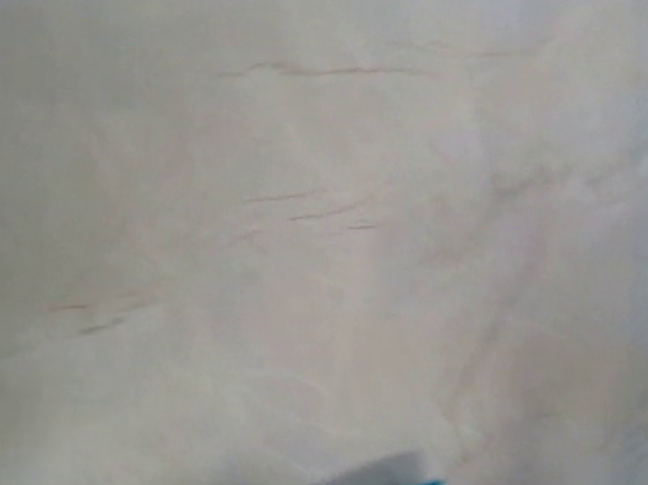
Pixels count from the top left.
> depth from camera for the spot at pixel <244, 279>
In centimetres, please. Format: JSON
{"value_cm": 14.3}
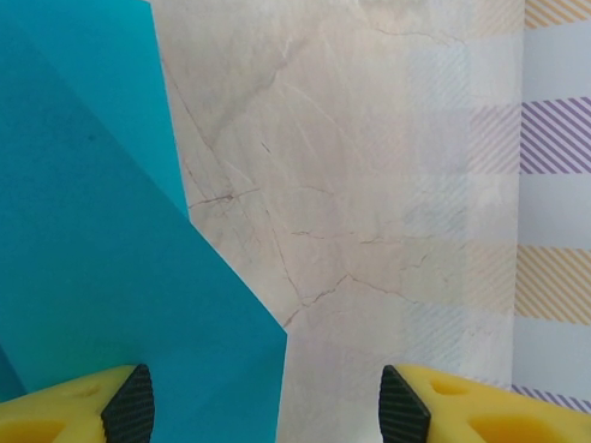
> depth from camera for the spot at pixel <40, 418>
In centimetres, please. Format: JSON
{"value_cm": 6.7}
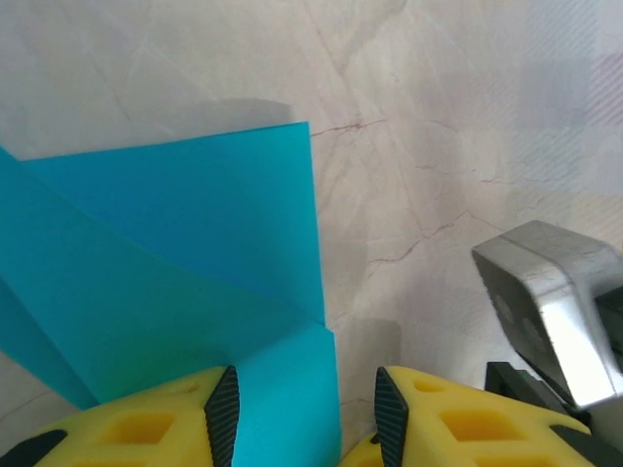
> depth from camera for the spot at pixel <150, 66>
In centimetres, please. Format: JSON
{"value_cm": 7.6}
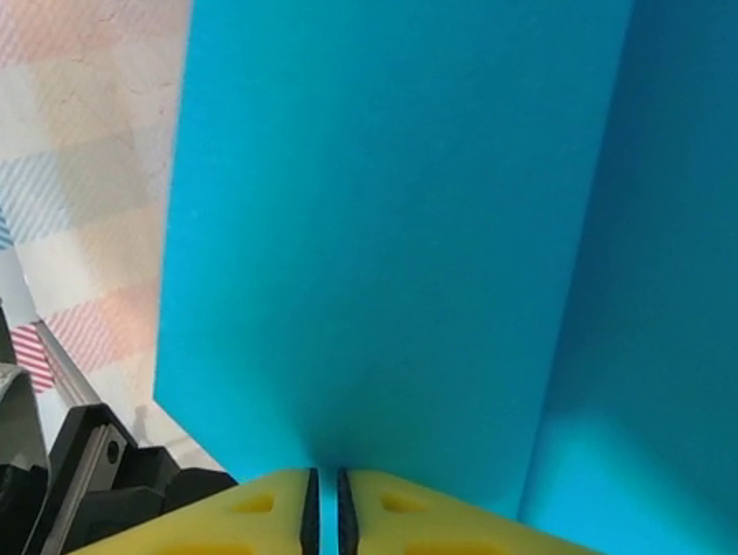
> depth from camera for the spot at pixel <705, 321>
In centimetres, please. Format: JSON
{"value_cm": 7.3}
